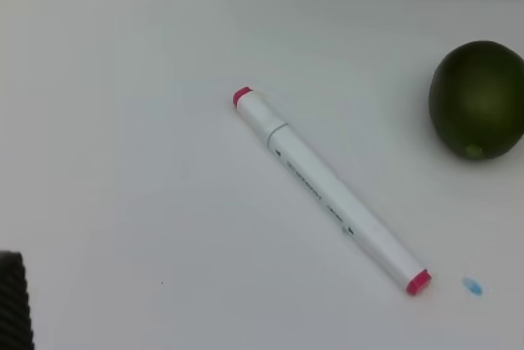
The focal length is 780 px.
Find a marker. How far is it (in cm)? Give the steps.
Location: (358, 221)
Edges: (236, 92), (422, 289)
Apparent size = √((422 − 236)² + (289 − 92)²) = 271 px
Actual size ≈ 15.9 cm
Depth = focal length × actual size / apparent size = 780 × 15.9 / 271 = 45.8 cm
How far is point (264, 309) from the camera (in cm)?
40.8
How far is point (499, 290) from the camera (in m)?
0.430
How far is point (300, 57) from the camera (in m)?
0.521
